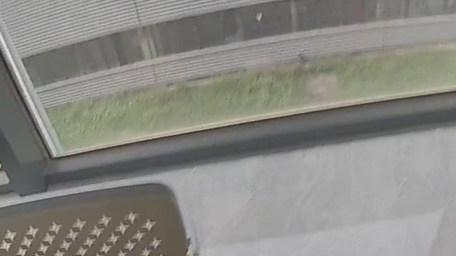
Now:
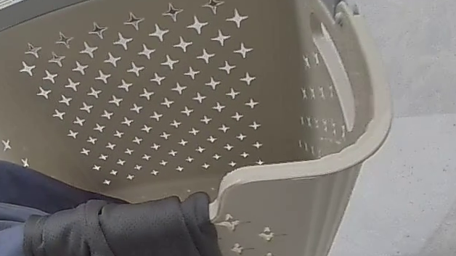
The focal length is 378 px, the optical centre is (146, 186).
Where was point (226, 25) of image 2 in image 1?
[142, 228]
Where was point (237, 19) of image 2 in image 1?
[148, 225]
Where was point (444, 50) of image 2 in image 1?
[344, 204]
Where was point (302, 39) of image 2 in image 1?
[187, 244]
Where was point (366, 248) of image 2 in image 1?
out of view
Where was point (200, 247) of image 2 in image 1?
out of view
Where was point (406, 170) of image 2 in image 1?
out of view
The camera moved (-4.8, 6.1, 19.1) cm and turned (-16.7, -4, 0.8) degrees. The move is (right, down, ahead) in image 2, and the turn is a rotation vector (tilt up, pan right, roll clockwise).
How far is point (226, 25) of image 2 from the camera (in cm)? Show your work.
Same point in image 1: (142, 228)
Lens distortion: too large to triangulate
Depth ≈ 35.8 cm
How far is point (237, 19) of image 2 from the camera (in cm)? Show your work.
Same point in image 1: (148, 225)
Lens distortion: too large to triangulate
Depth ≈ 34.9 cm
